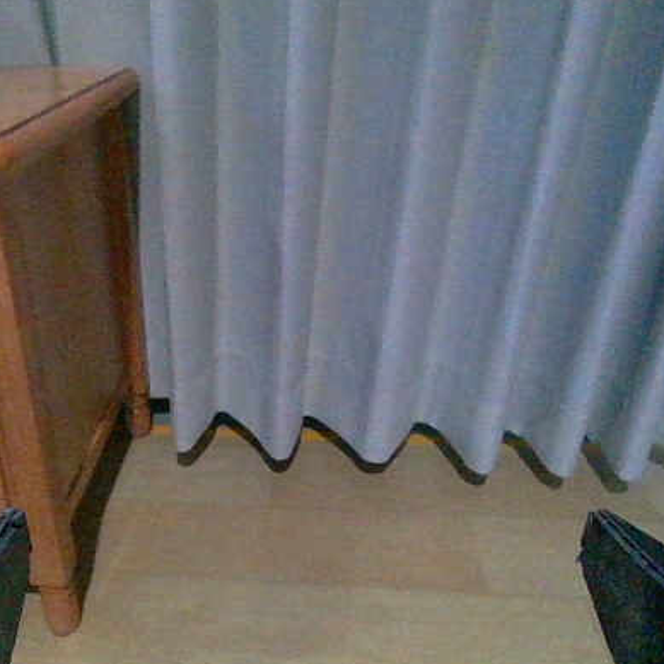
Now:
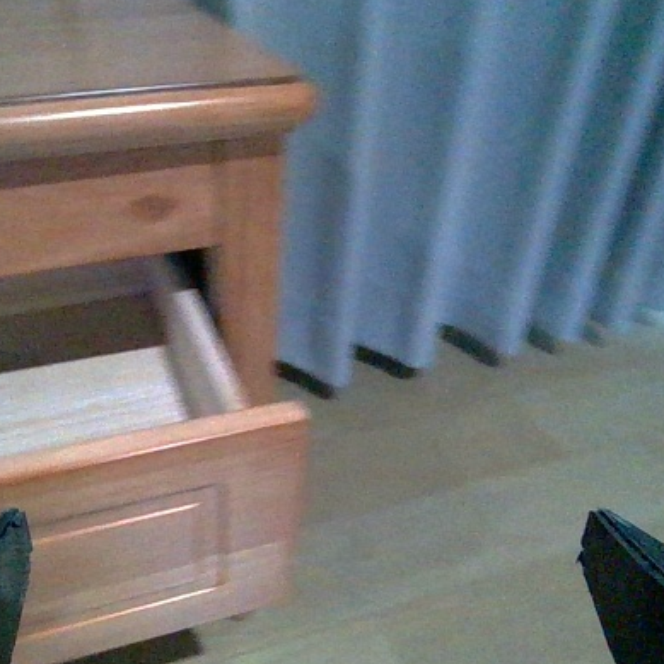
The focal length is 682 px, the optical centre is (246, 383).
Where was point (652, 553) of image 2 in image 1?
on the gripper
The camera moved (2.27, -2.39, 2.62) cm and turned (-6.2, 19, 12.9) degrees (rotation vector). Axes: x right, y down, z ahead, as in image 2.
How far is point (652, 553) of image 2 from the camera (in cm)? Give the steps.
Match in image 1: it moves with the camera, so can't triangulate
Depth ≈ 8.7 cm
